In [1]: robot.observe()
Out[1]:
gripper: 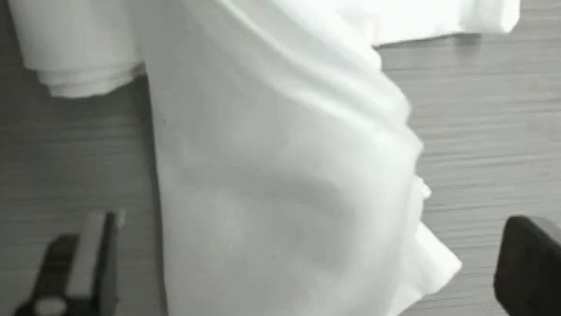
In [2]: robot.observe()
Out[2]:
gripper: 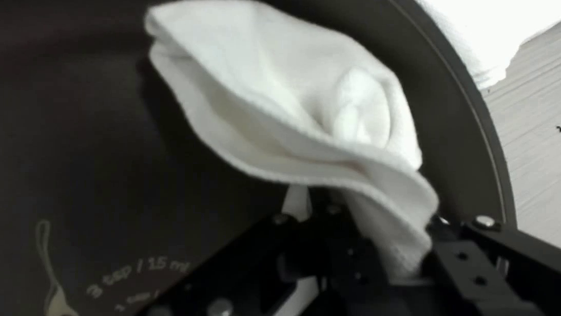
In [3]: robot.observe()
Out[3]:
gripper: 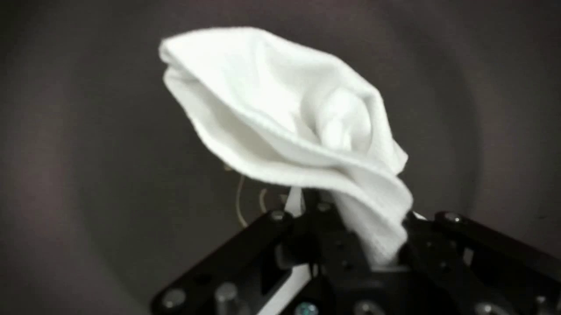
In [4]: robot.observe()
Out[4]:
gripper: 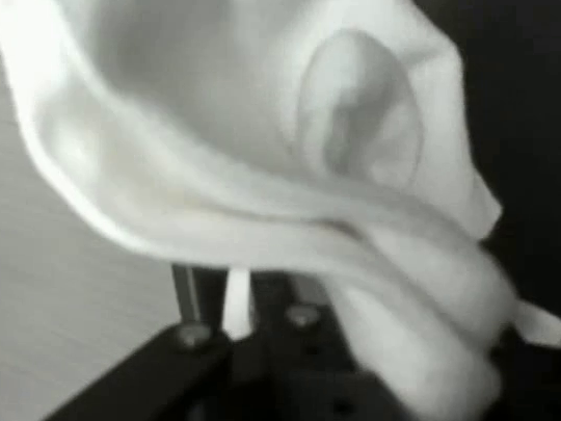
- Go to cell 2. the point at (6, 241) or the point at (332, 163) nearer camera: the point at (332, 163)
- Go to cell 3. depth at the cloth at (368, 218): 11 cm
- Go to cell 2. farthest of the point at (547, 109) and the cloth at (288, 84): the point at (547, 109)
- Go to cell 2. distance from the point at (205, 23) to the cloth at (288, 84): 3 cm
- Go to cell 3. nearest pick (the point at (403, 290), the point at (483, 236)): the point at (403, 290)
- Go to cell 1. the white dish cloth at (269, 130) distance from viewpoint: 21 cm
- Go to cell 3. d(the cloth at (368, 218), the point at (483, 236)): 4 cm
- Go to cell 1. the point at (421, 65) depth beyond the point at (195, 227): 4 cm
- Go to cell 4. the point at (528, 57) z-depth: 20 cm
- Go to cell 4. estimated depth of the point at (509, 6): 19 cm
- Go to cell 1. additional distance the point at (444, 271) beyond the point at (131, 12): 8 cm
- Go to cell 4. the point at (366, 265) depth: 12 cm
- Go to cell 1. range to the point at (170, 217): 26 cm
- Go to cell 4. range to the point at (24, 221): 34 cm
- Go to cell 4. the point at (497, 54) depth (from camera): 20 cm
